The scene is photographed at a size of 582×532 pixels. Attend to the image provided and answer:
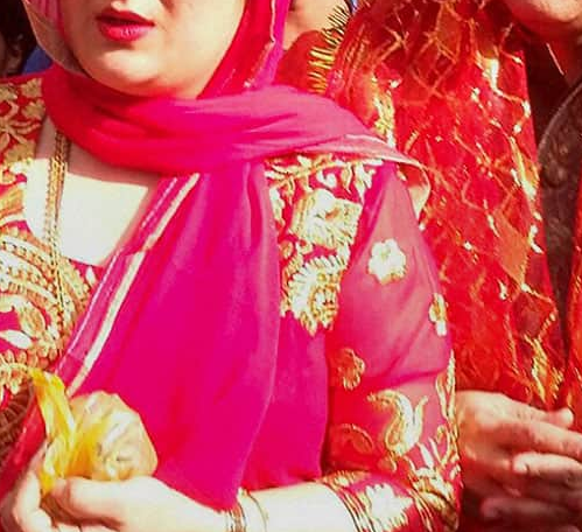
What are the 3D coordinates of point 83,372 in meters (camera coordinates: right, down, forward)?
(-0.22, 0.11, 1.71)

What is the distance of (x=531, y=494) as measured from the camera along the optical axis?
1949 millimetres

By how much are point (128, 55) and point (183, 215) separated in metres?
0.19

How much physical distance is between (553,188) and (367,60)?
315 mm

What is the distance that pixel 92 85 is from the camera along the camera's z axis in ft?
6.10

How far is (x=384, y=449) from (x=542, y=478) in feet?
0.86

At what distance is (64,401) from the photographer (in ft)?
5.33

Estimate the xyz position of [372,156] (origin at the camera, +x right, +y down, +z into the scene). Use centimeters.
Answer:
(10, -13, 187)

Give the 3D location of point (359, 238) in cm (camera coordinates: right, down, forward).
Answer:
(8, -3, 182)

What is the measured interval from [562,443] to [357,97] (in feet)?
1.81

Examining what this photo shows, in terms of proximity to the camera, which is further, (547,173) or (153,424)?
(547,173)

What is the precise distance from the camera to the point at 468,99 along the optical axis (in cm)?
215

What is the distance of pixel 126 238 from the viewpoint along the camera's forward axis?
1.80 m

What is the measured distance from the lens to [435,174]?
6.98ft

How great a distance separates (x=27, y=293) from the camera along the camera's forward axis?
1.77m

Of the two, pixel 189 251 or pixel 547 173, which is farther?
pixel 547 173

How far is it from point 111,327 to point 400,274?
1.11 feet

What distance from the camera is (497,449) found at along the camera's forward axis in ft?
6.41

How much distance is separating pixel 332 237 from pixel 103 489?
41cm

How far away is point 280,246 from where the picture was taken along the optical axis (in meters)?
1.81
